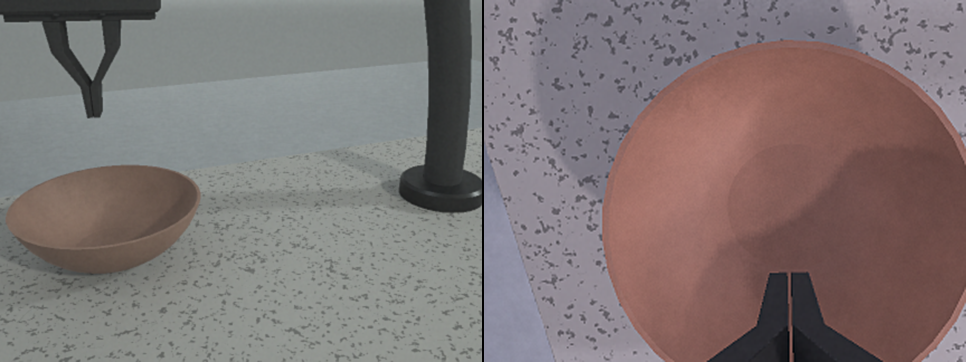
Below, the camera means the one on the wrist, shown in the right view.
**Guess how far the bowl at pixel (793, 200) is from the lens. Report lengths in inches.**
approximately 9.7 in

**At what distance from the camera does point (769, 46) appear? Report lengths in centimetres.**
approximately 18.6 cm

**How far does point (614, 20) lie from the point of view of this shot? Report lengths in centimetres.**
approximately 24.5 cm

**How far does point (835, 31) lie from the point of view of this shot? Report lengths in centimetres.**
approximately 22.9 cm

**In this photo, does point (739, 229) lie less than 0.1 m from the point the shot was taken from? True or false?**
false

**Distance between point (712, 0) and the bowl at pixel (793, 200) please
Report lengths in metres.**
approximately 0.115 m

